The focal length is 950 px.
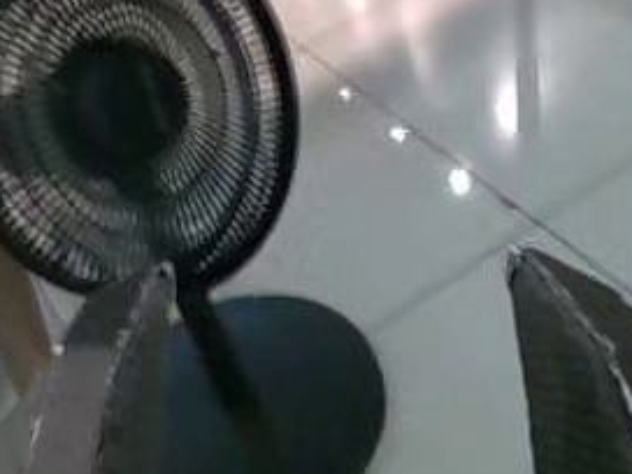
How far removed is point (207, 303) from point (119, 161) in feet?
0.685

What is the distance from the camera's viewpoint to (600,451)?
0.085 meters

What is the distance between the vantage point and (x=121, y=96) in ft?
2.330

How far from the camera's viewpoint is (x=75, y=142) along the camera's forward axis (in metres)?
0.693

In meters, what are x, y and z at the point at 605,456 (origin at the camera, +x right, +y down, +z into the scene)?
(0.025, 0.019, 0.084)

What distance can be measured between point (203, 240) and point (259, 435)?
1.056 ft

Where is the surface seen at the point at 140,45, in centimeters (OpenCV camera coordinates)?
(-13.5, -14.8, 71.4)

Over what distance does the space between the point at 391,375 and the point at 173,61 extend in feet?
1.567

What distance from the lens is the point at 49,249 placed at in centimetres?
68.3

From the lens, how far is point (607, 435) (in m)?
0.083

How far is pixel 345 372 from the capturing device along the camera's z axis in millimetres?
1036

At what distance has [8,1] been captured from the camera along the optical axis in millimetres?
647

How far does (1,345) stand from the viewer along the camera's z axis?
2.561 feet

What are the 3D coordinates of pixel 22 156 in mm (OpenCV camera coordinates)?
(-211, -58, 668)

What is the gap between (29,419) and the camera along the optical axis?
3.10 inches

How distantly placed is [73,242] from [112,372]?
0.632m

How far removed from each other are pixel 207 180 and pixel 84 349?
671mm
